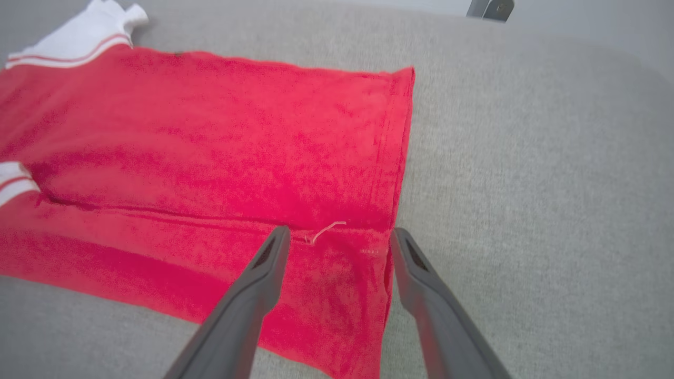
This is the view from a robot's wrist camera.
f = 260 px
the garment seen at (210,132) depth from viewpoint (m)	0.221
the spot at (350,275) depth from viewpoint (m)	0.158
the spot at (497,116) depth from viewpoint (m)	0.229
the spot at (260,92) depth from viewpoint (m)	0.235
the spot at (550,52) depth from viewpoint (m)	0.266
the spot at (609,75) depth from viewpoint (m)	0.256
